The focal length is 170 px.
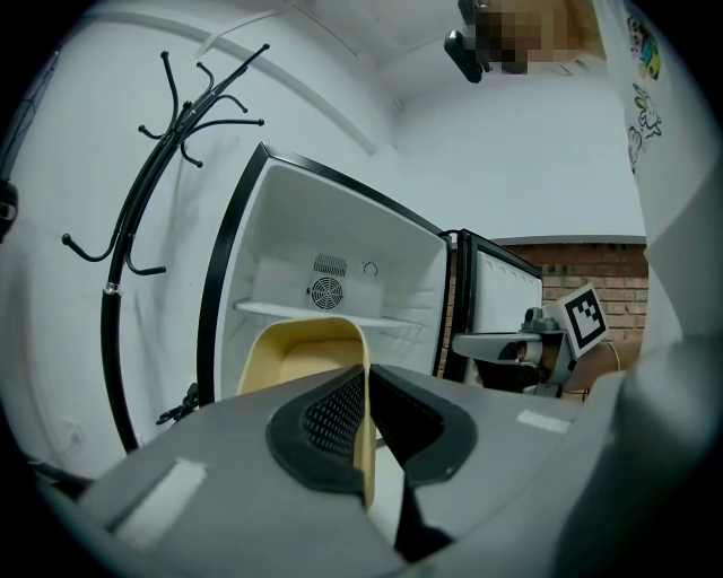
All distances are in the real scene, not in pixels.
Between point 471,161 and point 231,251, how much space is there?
110.7 centimetres

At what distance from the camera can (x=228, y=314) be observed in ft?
0.556

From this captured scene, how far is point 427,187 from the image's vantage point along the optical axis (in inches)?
35.01

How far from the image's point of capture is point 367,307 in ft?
1.595

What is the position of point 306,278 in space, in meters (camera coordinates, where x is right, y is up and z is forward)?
(-0.138, 0.018, 0.402)

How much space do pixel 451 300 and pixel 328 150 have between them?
3.016ft

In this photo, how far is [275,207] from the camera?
270 mm

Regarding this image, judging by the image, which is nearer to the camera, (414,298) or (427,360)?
(427,360)

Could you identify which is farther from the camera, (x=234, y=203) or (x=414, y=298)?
(x=414, y=298)

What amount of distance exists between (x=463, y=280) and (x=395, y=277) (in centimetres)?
19.3

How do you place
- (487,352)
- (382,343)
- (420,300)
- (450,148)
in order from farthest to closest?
(450,148)
(382,343)
(420,300)
(487,352)

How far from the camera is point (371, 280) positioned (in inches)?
19.58

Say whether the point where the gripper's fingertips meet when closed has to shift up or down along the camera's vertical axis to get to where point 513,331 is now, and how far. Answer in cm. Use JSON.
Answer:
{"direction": "down", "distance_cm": 6.6}

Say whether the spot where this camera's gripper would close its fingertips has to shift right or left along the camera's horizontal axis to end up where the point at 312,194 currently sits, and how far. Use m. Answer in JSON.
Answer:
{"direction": "left", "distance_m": 0.089}

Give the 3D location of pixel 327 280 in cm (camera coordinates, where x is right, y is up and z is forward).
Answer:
(-9.2, 1.3, 42.2)

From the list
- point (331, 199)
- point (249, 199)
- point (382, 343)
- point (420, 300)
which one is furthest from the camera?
point (382, 343)

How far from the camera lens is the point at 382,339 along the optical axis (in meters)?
0.471

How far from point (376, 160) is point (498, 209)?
2.570 feet

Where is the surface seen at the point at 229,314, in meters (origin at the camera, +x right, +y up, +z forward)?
(-0.161, -0.035, 0.173)

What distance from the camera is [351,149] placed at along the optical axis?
838mm

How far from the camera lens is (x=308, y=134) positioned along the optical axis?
0.668 meters

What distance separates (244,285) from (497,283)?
0.516 meters

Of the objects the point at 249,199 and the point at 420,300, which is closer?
the point at 249,199

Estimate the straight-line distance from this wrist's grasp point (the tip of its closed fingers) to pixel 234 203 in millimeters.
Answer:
224

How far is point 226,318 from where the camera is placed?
0.161 m

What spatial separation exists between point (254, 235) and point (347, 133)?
1023 millimetres

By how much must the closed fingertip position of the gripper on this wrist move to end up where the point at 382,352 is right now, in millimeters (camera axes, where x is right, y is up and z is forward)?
(45, -136, 349)
